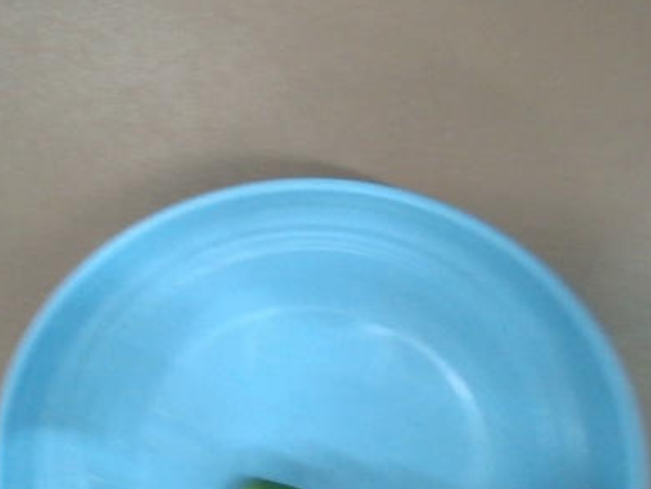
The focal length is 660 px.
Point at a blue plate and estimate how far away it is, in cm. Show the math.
Position in the image: (349, 343)
Edges: (4, 383), (642, 437)
Size in the image = √((642 − 4)² + (437 − 383)²) = 640 px
Actual size ≈ 18.6 cm
Depth = focal length × actual size / size in the image = 660 × 18.6 / 640 = 19.2 cm
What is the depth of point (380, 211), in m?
0.180
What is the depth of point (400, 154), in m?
0.196
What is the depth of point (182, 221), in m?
0.183
